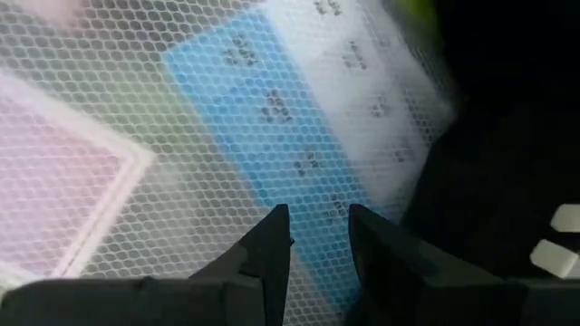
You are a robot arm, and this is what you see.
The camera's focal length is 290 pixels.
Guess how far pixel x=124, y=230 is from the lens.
approximately 13.7 centimeters
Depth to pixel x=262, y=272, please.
approximately 6.1 centimeters
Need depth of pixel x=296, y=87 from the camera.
approximately 15.6 centimeters
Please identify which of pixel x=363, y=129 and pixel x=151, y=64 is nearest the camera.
pixel x=151, y=64
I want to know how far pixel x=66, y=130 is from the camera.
approximately 12.9 centimeters
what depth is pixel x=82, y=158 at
approximately 13.1 centimeters
